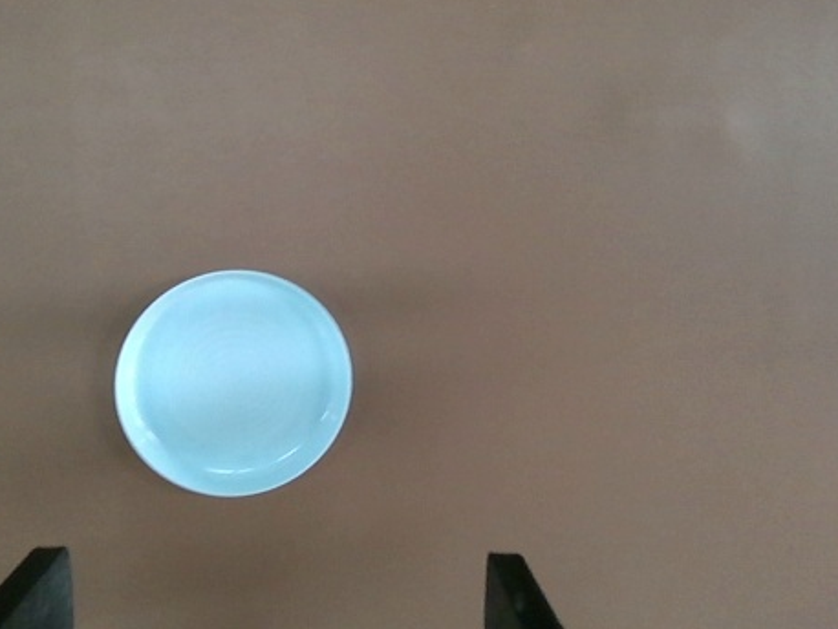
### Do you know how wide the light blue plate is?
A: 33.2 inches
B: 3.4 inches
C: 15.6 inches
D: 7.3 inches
D

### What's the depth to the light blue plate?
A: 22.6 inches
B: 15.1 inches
A

